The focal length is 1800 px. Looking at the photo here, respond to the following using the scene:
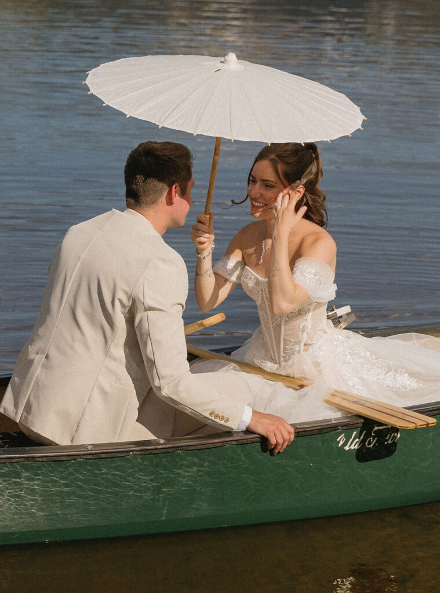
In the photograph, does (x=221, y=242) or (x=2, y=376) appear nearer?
(x=2, y=376)

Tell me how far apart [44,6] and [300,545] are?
49.9 m

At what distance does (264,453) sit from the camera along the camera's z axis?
24.9 feet

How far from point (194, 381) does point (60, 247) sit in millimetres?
708

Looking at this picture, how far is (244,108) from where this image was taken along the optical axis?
718 centimetres

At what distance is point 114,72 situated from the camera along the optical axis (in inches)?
307

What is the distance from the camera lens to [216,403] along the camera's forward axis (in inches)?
272

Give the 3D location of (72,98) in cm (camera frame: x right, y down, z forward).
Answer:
(-244, -327, 2975)

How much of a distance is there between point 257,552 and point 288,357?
112 cm

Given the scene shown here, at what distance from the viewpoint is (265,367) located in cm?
892

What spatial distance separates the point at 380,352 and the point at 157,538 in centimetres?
192

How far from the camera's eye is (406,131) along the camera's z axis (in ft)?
89.6

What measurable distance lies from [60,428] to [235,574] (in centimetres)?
131

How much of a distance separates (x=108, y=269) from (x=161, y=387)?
482 millimetres

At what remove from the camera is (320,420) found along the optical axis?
304 inches

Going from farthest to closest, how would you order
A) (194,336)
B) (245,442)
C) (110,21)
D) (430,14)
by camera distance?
(430,14) > (110,21) > (194,336) > (245,442)

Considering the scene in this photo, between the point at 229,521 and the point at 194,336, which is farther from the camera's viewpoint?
the point at 194,336

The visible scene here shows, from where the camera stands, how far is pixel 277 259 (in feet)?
25.6

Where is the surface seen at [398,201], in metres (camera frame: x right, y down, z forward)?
(2.01, -1.07, 20.30)

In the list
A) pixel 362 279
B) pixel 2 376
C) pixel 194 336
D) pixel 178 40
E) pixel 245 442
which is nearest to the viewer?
pixel 245 442

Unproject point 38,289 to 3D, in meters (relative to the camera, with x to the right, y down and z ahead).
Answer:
(-1.44, -0.06, 14.30)

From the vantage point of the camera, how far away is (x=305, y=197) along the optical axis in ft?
27.9

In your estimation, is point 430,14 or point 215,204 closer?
point 215,204
